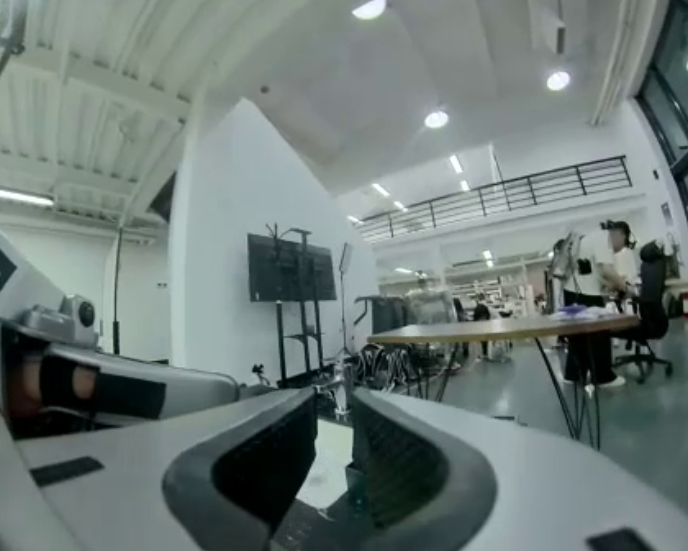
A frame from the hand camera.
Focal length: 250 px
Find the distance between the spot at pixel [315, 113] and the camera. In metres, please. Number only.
5.254
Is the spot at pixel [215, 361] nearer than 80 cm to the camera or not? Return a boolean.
false
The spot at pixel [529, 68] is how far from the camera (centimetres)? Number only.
357.0
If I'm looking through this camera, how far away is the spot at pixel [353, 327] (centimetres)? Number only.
360.5
